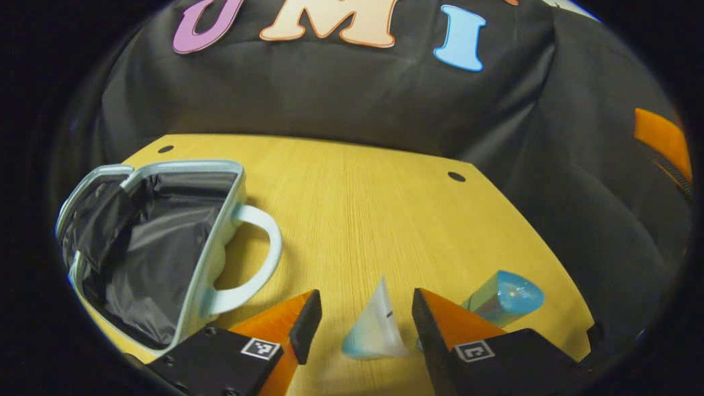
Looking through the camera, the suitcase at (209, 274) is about 6.2 inches away.
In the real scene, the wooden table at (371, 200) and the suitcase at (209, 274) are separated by 11.5 inches, point to point.
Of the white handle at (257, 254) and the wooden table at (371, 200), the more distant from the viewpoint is the wooden table.
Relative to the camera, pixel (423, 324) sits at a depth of 4.0 inches.
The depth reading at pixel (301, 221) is 12.4 inches.
